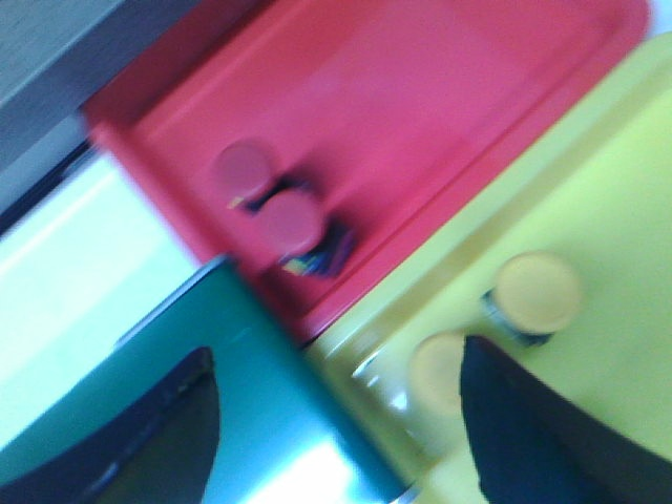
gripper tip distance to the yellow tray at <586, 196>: 10 inches
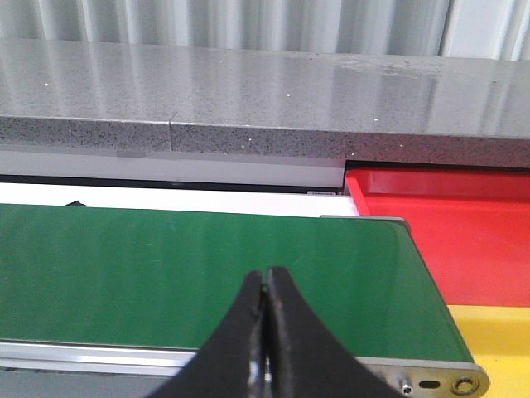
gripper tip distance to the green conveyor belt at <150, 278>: 7 inches
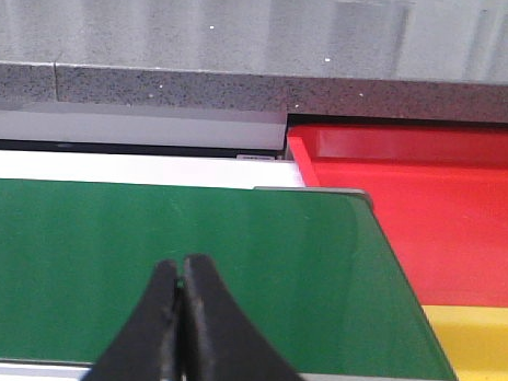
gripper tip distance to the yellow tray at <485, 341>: 11 inches
